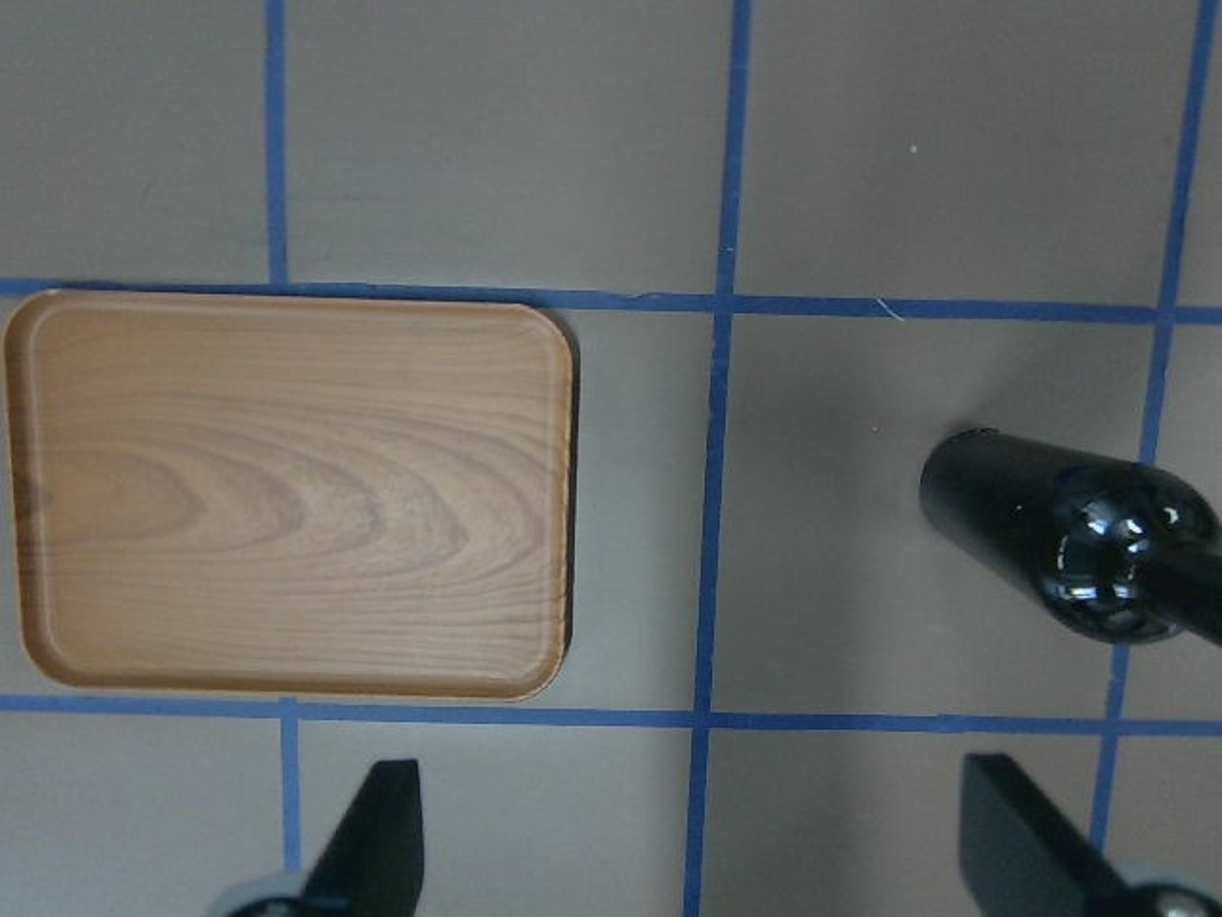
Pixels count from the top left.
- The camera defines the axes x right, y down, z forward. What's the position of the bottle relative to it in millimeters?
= (187, 29, 335)
